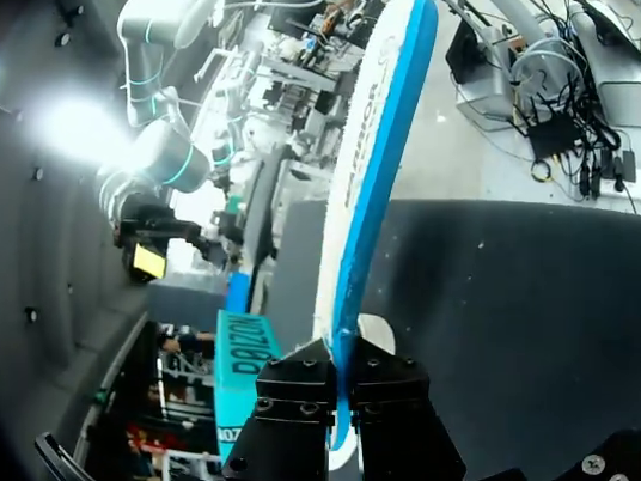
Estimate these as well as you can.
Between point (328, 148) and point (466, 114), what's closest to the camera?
point (466, 114)
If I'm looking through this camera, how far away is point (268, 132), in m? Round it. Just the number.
4.6
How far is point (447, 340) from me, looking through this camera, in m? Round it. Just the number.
0.2
